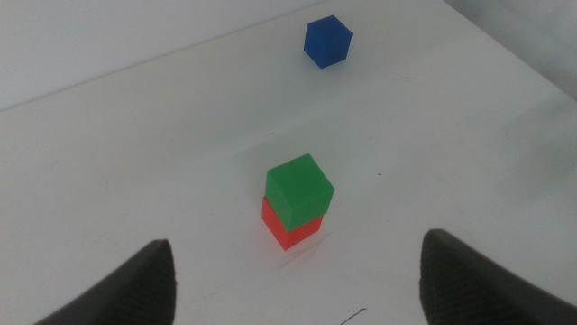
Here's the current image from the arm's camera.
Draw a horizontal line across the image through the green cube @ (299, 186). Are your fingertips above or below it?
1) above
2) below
2)

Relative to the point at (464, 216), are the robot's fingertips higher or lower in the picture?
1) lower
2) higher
1)

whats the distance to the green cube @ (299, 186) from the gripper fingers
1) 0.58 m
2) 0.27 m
2)

